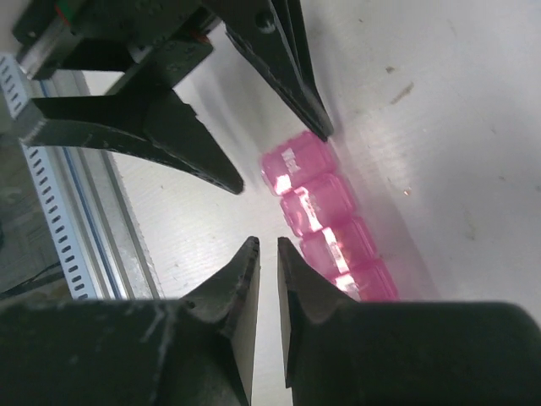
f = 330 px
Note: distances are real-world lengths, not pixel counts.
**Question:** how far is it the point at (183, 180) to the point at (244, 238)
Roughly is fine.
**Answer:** 0.07 m

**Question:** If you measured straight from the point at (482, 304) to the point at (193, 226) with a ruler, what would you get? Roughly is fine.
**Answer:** 0.24 m

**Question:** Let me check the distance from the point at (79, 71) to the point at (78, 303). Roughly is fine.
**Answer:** 0.34 m

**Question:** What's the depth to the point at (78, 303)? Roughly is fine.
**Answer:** 0.04 m

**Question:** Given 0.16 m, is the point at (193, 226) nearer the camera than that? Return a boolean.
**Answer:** false

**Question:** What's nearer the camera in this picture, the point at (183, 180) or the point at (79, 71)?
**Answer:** the point at (183, 180)

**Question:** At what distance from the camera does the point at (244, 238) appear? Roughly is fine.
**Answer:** 0.24 m

